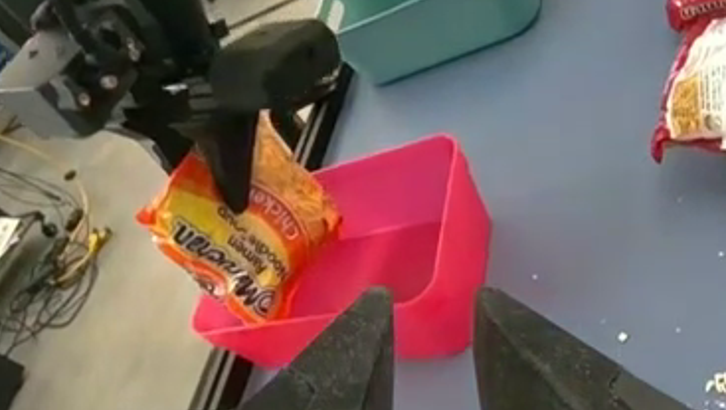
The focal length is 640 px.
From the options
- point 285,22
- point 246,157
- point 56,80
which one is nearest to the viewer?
point 56,80

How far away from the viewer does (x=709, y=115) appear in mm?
324

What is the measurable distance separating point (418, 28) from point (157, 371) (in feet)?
5.48

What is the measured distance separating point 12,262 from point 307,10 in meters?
1.79

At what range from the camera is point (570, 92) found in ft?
1.52

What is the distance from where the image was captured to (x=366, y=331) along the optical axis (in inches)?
3.35

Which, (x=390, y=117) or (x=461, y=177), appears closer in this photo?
(x=461, y=177)

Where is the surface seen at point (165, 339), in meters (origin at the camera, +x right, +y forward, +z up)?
(-0.618, 2.014, -0.420)

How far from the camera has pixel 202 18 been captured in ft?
1.06

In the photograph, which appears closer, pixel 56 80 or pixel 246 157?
pixel 56 80

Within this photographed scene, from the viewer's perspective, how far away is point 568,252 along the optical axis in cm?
37.7

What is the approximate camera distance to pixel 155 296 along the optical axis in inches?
87.19

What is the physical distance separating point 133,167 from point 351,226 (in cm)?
278.5

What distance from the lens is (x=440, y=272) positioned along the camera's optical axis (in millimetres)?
337

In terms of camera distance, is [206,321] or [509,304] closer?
[509,304]

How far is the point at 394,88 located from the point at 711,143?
0.32 metres

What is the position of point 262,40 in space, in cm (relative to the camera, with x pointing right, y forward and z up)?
(-4.8, 30.4, 7.8)

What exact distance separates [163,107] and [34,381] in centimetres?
233.8

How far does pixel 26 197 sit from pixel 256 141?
136.81 inches

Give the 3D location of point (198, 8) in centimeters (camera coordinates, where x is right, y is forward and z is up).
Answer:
(-8.2, 32.2, 9.8)

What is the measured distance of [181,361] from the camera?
1.89 metres

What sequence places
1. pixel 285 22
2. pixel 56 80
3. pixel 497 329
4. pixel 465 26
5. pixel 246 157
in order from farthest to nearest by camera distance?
pixel 465 26, pixel 246 157, pixel 285 22, pixel 56 80, pixel 497 329

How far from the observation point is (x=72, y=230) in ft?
9.68
